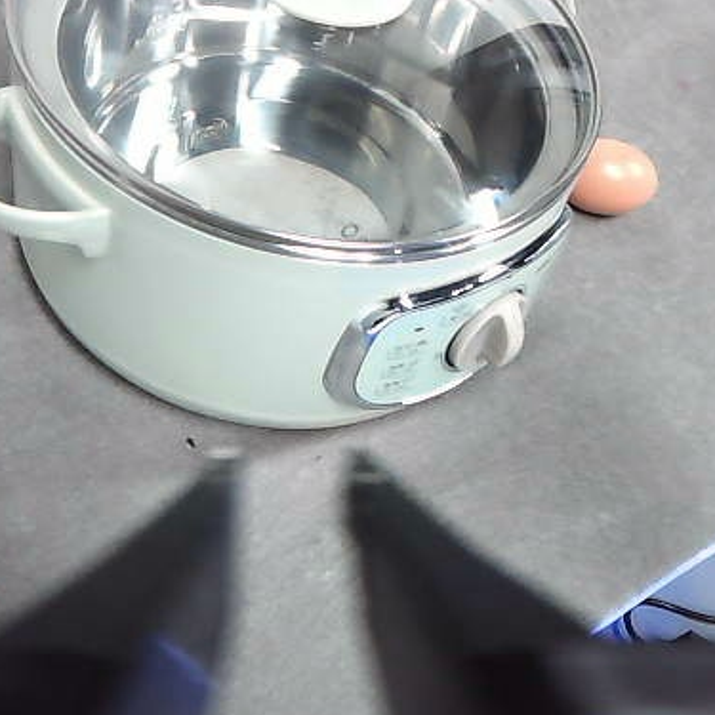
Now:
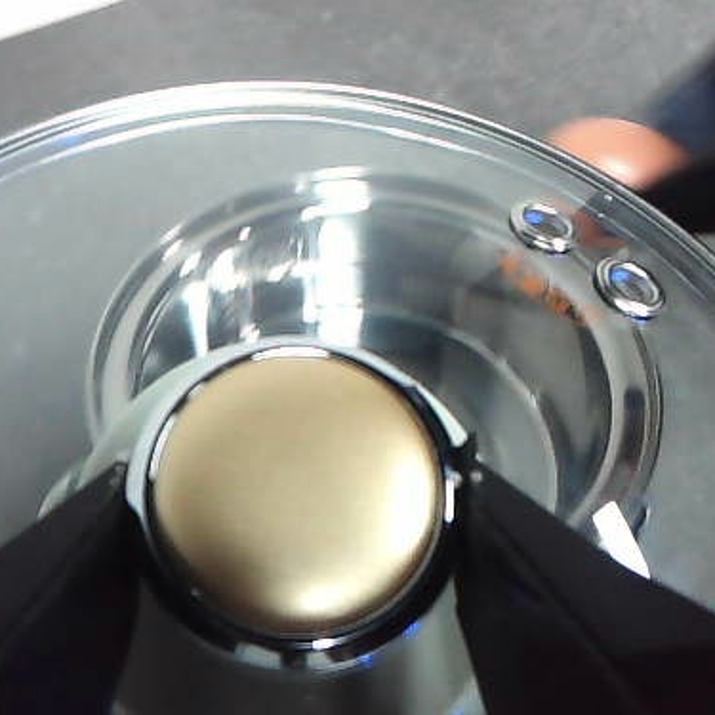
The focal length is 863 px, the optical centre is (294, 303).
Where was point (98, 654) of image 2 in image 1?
on the gripper
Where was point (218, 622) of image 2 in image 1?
moved
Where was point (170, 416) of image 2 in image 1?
moved
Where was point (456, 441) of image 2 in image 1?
moved
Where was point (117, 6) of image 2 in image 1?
out of view
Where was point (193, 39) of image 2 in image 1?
out of view
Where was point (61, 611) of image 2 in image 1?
on the gripper
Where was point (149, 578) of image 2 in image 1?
on the gripper
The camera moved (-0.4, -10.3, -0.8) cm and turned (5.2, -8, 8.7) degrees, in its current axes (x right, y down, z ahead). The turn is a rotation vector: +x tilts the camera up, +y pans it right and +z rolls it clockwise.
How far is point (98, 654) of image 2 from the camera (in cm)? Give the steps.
Match in image 1: it moves with the camera, so can't triangulate
Estimated depth: about 10.4 cm
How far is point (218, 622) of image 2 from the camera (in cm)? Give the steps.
Match in image 1: it moved, so can't triangulate
Estimated depth: about 9.8 cm
